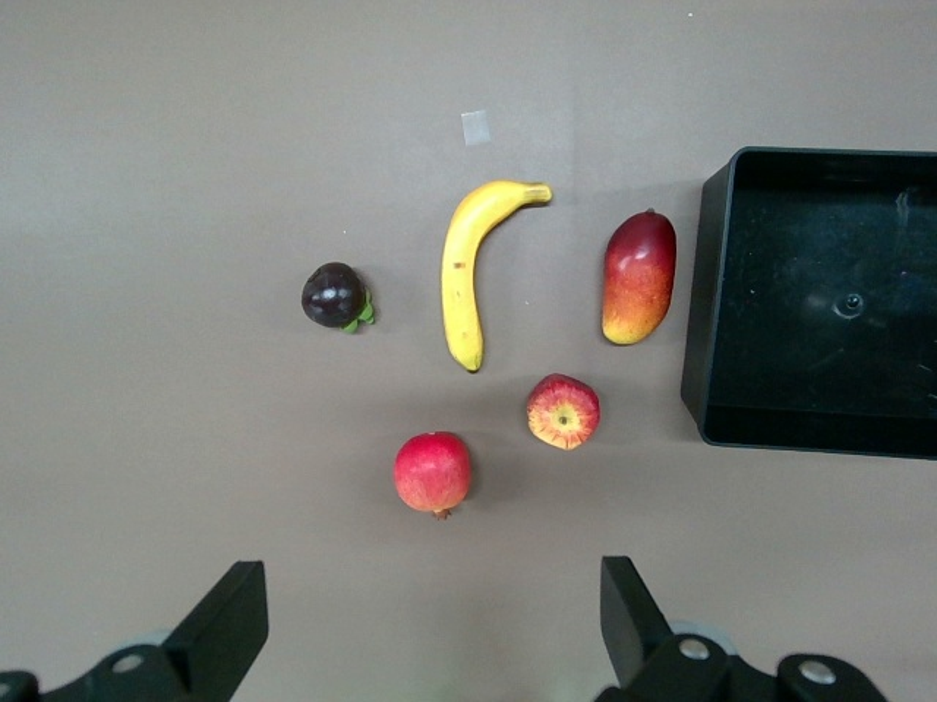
How far left or right, up or down, and forward or back must the fingertips move to reach the banana at column 466, row 271? Reply in plain English.
Answer:
You'd move 0.3 centimeters right, 11.0 centimeters up and 37.5 centimeters forward.
The apple at column 564, row 413 - right of the hand or not? Return a boolean.
Answer:
true
which way to nudge the arm for the box at column 709, row 291, left or right
Reply in plain English.
Answer:
The box at column 709, row 291? right.
How far forward, along the gripper's axis, is the box at column 709, row 291 from the tips of the jaws? Reply in plain English.
Answer:
The box at column 709, row 291 is 32.3 centimeters ahead.
I'd like to know the vertical offset, gripper frame, from my fingers' line to the box at column 709, row 291. Reply in plain English.
Answer:
Jog 9.0 centimeters up.
